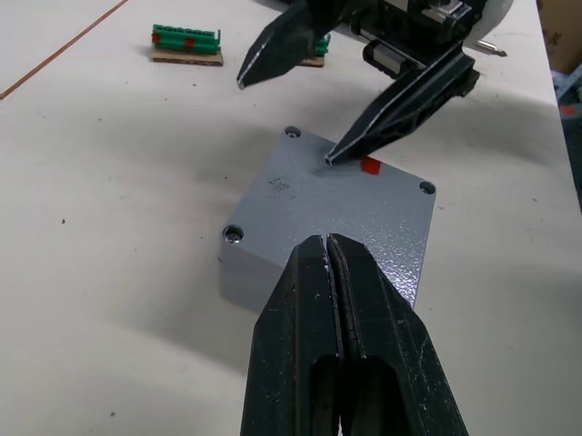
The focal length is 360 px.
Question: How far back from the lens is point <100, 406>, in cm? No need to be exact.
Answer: approximately 14 cm

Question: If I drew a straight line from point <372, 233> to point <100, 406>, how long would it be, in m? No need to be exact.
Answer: approximately 0.13 m

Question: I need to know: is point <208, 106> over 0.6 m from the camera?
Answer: no

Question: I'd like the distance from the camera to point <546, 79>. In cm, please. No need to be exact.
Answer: approximately 37 cm

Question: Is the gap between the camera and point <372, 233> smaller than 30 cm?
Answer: yes

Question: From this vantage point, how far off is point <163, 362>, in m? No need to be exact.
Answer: approximately 0.15 m

